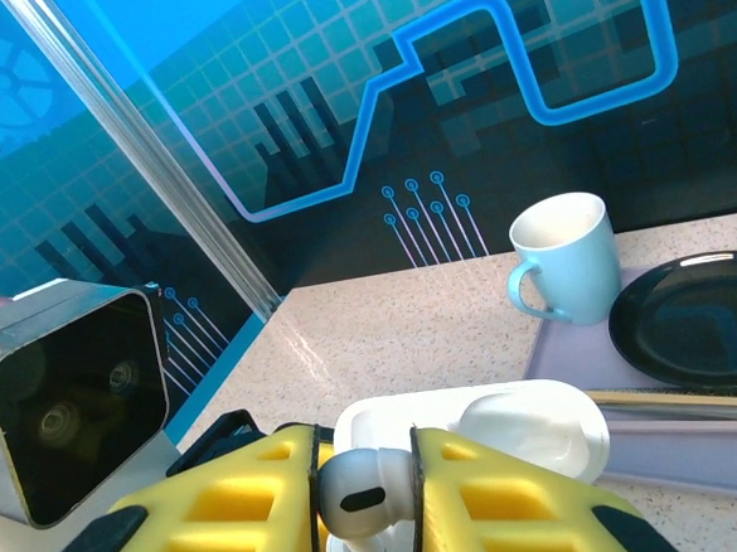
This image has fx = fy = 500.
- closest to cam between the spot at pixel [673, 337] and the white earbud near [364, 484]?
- The white earbud near [364, 484]
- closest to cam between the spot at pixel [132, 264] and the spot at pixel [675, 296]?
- The spot at pixel [675, 296]
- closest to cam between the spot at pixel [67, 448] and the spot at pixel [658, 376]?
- The spot at pixel [67, 448]
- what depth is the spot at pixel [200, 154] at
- ~74.7cm
